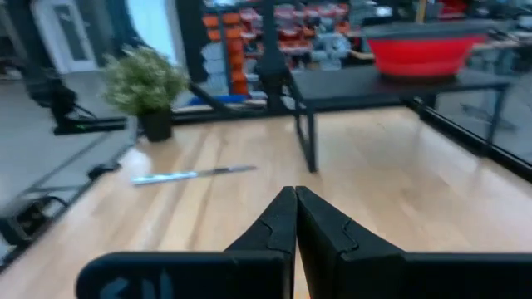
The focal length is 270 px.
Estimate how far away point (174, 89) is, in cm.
60.9
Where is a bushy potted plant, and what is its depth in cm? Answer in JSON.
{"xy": [146, 82], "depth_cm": 56.6}
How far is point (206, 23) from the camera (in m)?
2.60
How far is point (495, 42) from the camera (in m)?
2.08
